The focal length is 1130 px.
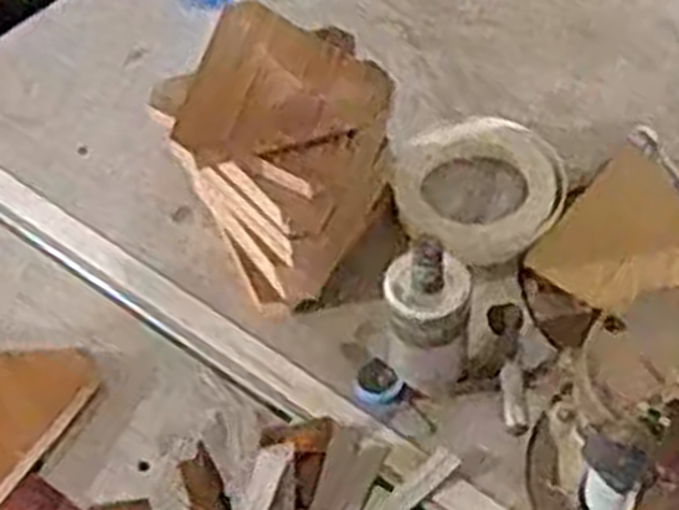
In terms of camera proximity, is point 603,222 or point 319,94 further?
point 603,222

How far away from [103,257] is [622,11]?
51.8 cm

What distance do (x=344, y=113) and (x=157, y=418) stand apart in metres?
0.242

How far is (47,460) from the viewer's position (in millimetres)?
780

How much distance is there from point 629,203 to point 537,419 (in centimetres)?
21.0

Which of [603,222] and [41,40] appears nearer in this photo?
[603,222]

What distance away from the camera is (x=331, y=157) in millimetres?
754

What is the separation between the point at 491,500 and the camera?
28.78 inches

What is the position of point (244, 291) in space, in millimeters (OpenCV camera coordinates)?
(-67, 27, 846)

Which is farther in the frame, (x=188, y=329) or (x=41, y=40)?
(x=41, y=40)

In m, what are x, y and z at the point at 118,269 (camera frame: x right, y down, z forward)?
(-0.164, 0.011, 0.900)

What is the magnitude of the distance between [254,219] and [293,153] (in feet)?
0.224

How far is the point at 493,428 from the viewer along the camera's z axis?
2.463ft

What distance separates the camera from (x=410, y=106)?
0.949 m

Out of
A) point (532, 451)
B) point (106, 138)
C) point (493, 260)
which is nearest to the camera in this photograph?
point (532, 451)

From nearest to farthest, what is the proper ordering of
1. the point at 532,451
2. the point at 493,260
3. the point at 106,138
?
the point at 532,451 < the point at 493,260 < the point at 106,138

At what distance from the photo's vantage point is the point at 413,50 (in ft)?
3.331

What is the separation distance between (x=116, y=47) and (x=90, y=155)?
0.375ft

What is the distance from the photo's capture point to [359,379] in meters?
0.781

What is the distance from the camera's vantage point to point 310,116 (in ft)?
2.589

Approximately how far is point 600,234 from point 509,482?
0.226 metres

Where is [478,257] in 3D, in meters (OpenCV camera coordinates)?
(0.104, 0.002, 0.840)

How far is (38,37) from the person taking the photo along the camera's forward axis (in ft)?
3.432
